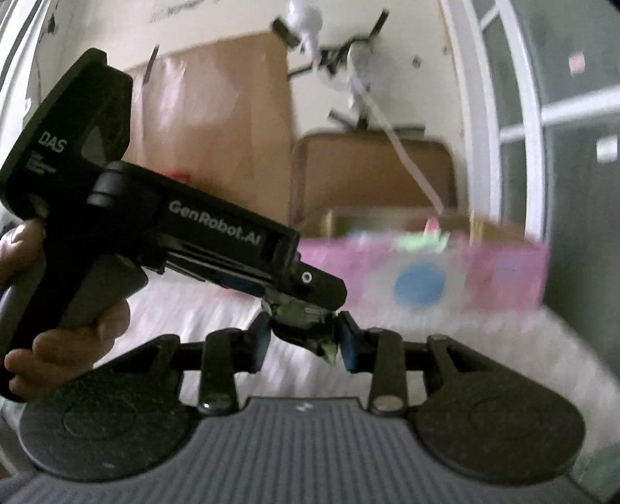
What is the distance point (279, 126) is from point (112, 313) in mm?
589

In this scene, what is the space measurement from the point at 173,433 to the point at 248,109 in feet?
2.243

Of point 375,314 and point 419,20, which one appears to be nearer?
point 375,314

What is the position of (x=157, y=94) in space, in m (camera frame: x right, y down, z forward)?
(-0.400, -0.426, 0.627)

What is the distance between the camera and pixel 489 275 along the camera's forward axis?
23.6 cm

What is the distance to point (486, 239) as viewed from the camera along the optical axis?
435 mm

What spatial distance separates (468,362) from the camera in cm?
7.2

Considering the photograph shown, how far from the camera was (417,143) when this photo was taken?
56.0 cm

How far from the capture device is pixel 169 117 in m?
0.638

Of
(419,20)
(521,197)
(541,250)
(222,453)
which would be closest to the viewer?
(222,453)

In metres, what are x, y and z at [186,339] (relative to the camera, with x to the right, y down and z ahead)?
(-0.104, 0.078, 0.232)

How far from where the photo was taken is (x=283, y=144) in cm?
62.0

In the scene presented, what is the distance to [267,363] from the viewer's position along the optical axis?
0.654 ft

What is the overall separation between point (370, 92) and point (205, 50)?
1.462 ft

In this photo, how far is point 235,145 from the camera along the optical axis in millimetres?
634

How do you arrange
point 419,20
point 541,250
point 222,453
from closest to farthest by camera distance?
point 222,453 < point 541,250 < point 419,20

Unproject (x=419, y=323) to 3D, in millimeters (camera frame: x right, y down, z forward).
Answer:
(102, 65, 237)

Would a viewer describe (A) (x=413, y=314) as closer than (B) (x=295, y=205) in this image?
Yes

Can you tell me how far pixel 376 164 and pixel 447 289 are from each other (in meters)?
0.395

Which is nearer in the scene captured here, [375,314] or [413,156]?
[375,314]

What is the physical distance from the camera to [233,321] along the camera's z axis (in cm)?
26.6

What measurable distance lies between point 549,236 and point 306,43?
0.578 m

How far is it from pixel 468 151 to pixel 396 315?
50.5cm
